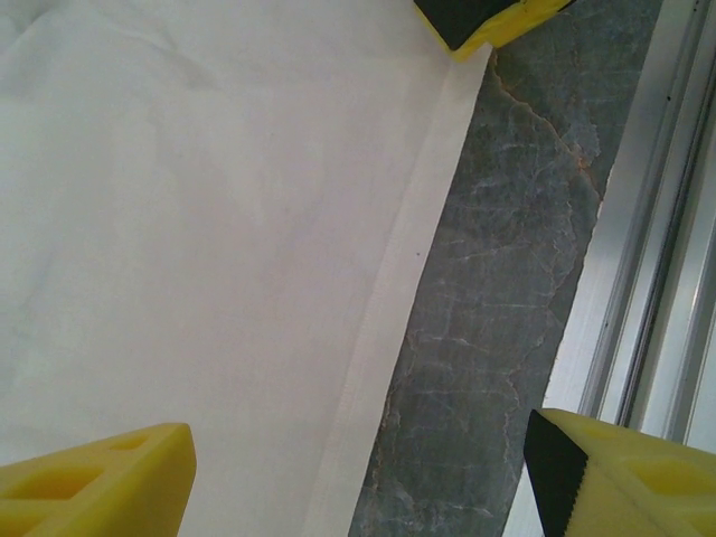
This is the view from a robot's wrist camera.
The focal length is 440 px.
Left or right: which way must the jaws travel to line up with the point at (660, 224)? Right.
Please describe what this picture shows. The picture shows a white cloth spread over a dark grey, veined stone-like surface, with silvery metal rails along the right side and yellow gripper parts at the edges of the view.
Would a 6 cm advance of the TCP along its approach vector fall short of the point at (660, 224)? Yes.
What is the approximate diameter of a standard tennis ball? A standard tennis ball is approximately 6.7 centimetres in diameter.
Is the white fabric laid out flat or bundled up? The white fabric is laid out mostly flat, with a few slight wrinkles.
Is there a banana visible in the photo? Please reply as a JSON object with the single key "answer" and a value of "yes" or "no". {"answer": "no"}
